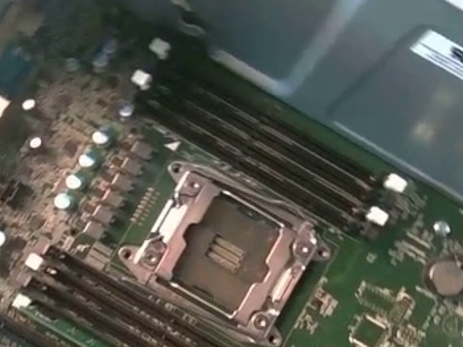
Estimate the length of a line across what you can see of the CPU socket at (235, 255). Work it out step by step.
True span ≈ 8.4 cm
Opposite edges: (160, 214), (293, 288)
Apparent span = √((293 − 160)² + (288 − 214)²) = 152 px
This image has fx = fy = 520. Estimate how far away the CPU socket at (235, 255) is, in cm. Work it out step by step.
Distance from the camera = focal length × true span / apparent span = 520 × 8.4 / 152 = 28.7 cm
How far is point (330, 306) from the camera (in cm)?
29.2
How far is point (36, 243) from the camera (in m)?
0.294
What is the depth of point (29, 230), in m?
0.294
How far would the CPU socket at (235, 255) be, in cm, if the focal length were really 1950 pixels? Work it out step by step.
Distance from the camera = focal length × true span / apparent span = 1950 × 8.4 / 152 = 107.8 cm
